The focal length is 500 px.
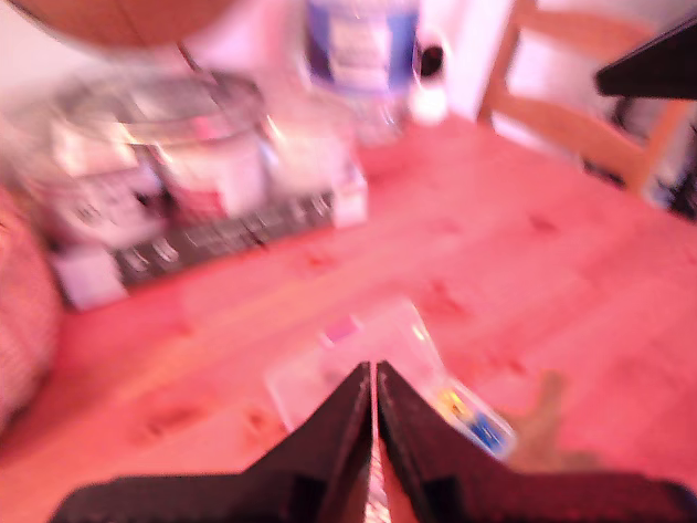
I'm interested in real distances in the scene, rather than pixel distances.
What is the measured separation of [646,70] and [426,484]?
8.44 inches

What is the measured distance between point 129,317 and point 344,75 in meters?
0.415

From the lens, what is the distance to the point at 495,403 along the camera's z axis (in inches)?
14.86

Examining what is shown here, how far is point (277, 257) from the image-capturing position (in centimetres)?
50.7

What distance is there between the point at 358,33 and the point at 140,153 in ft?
1.133

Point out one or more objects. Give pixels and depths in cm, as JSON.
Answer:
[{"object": "box", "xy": [382, 331], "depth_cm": 37.1}]

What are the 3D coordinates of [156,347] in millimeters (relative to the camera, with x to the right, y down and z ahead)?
(-156, 70, 408)

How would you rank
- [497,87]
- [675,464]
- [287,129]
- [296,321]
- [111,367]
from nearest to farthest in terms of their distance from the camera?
1. [675,464]
2. [111,367]
3. [296,321]
4. [287,129]
5. [497,87]

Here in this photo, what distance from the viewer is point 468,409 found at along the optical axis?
35.8cm

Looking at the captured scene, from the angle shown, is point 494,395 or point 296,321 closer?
point 494,395

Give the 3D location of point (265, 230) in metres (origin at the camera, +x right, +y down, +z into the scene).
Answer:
(-0.083, -0.031, 0.499)

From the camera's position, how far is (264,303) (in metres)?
0.453

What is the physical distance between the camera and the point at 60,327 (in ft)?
1.381

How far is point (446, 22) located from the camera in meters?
0.824

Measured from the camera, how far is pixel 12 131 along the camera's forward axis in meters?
0.441

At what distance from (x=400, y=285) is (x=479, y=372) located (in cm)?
11.7

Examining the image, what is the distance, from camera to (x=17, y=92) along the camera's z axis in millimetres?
585

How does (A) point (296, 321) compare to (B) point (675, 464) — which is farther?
(A) point (296, 321)
